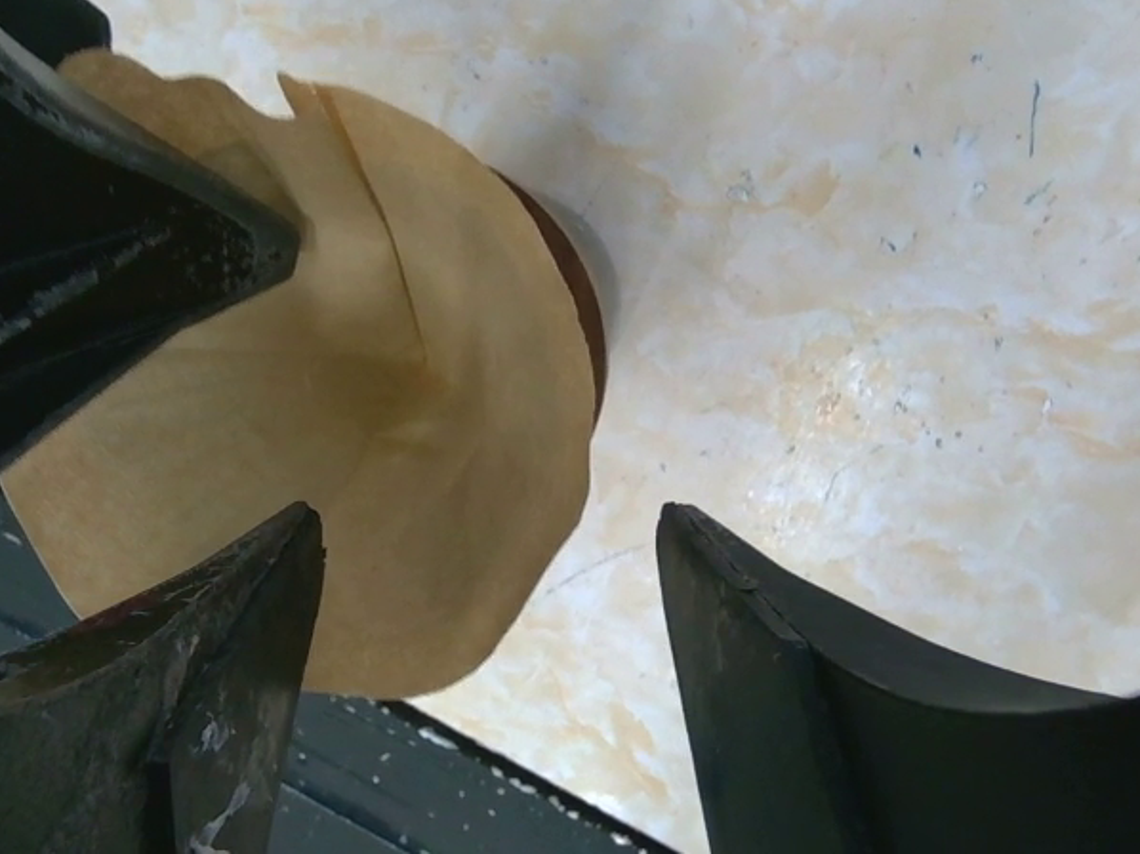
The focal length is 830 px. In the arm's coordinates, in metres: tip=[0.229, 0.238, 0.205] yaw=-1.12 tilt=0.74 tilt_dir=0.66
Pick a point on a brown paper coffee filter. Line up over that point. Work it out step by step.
Brown paper coffee filter: pixel (376, 395)
Going straight down, the gripper lands at: (588, 383)
Error right in the picture ~ -0.030 m
Error up in the picture ~ 0.018 m
Picture right, in the arm's axes = (cos(yaw), sin(yaw)) = (cos(-1.12), sin(-1.12)) = (0.436, -0.900)
Picture up, in the arm's axes = (-sin(yaw), cos(yaw)) = (0.900, 0.436)
Move = error right * picture right + error up * picture up = -0.030 * (0.436, -0.900) + 0.018 * (0.900, 0.436) = (0.003, 0.035) m
New position = tip + move = (0.229, 0.238) + (0.003, 0.035) = (0.232, 0.273) m
Length of the move = sqrt(0.003**2 + 0.035**2) = 0.035 m
Lined up before moving (within 0.02 m)? 0.035 >= 0.02, so no
